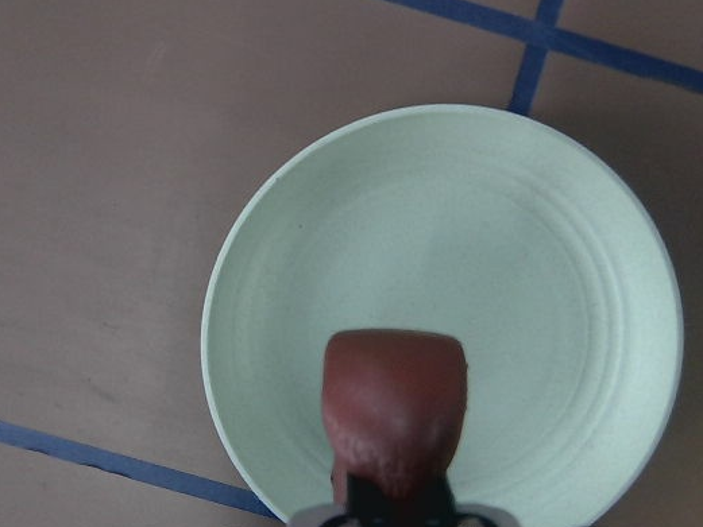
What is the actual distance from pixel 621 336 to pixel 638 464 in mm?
54

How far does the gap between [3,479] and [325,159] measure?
0.697ft

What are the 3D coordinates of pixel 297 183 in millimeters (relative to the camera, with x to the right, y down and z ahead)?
(-23, -33, 260)

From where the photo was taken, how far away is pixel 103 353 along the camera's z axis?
285 millimetres

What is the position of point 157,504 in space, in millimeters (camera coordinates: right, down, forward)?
(-91, 113, 293)

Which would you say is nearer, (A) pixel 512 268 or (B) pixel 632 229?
(B) pixel 632 229

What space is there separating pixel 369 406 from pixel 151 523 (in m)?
0.206

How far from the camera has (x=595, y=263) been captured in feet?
0.895

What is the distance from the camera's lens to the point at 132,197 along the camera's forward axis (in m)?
0.278

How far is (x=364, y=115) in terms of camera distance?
10.80 inches

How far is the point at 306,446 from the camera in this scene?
28.2cm

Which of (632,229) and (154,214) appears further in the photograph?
(154,214)

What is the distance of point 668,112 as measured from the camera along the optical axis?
27.4cm

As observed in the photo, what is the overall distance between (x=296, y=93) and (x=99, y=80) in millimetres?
87

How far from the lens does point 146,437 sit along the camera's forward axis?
290mm

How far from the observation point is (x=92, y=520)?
11.55 inches

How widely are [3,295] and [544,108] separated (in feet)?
0.844

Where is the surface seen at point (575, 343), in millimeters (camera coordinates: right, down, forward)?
(100, 36, 281)

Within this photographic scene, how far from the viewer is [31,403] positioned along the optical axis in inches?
11.32

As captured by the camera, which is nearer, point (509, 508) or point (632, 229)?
point (632, 229)

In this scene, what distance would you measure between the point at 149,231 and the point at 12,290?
69 mm
